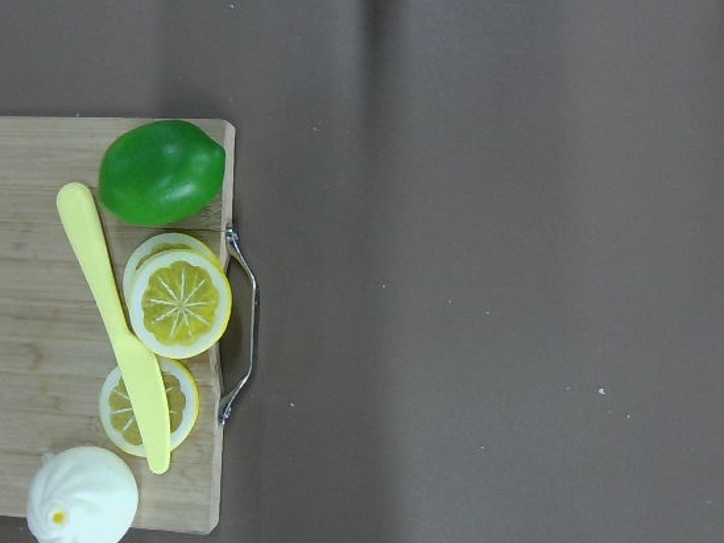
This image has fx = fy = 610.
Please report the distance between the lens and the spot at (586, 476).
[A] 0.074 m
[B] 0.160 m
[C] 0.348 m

C

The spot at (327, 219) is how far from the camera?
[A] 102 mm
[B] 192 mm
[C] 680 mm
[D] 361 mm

D

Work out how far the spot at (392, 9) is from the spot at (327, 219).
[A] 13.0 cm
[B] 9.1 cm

A

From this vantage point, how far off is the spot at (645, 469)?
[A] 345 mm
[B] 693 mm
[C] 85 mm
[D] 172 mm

A

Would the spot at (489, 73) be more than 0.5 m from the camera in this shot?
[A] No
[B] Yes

A

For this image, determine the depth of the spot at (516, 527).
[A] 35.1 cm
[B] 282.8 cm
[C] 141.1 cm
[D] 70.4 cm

A

